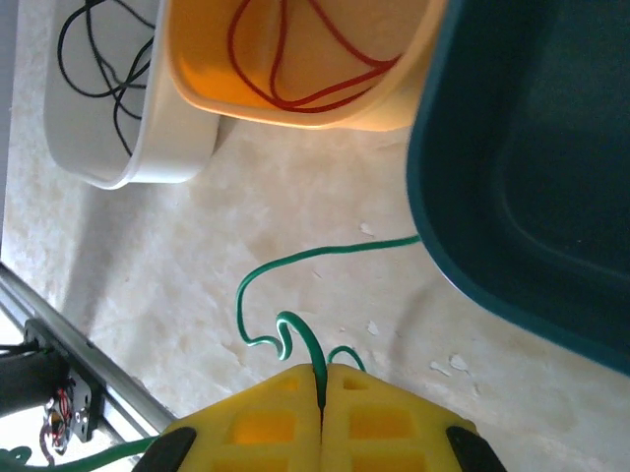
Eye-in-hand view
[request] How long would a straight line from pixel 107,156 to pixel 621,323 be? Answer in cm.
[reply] 37
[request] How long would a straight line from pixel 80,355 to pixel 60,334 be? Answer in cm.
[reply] 5
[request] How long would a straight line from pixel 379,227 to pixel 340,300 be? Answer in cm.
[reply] 5
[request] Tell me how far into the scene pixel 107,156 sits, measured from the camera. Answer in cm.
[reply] 33
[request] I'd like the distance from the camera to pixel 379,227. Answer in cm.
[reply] 21
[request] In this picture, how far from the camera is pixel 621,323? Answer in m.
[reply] 0.14
